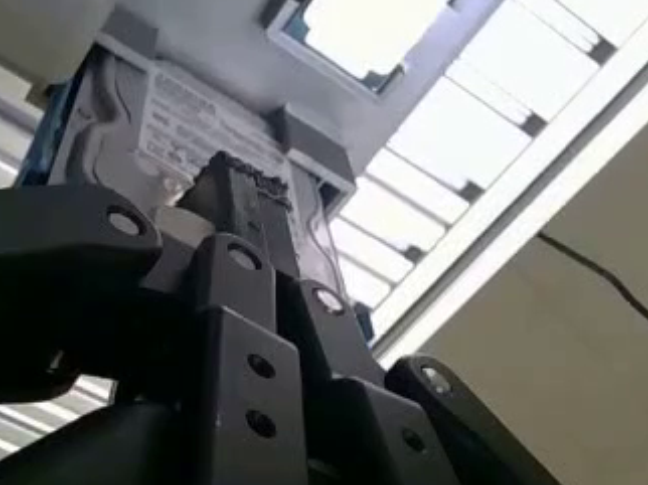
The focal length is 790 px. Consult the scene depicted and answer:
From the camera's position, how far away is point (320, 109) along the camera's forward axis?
332mm

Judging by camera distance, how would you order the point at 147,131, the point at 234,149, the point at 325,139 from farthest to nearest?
the point at 325,139 > the point at 234,149 > the point at 147,131

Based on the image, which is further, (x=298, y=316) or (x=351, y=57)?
(x=351, y=57)

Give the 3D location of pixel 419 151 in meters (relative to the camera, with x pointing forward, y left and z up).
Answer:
(0.361, -0.041, 0.040)

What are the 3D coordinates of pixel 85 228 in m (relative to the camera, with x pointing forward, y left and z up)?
(0.097, 0.030, 0.002)

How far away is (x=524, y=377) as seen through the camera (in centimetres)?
154.9

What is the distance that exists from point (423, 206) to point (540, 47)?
84mm

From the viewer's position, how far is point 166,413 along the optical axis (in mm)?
85

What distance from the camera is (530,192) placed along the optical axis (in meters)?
0.381

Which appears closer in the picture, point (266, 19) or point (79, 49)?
point (79, 49)

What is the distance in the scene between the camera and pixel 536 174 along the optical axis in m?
0.376

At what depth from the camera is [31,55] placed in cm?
16.8

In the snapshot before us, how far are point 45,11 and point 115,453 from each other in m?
0.119

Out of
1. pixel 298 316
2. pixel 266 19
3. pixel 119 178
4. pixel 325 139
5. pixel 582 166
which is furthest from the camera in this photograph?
pixel 582 166

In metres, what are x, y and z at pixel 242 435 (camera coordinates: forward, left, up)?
(0.078, 0.008, -0.019)

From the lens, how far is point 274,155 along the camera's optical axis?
29.9 centimetres

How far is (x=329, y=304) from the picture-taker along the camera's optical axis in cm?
12.4

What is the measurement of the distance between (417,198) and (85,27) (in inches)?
8.95

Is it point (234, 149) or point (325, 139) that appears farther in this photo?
point (325, 139)

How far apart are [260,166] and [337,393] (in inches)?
7.26

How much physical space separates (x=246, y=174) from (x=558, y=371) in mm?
1484

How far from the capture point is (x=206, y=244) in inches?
4.65

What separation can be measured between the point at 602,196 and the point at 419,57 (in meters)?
1.091
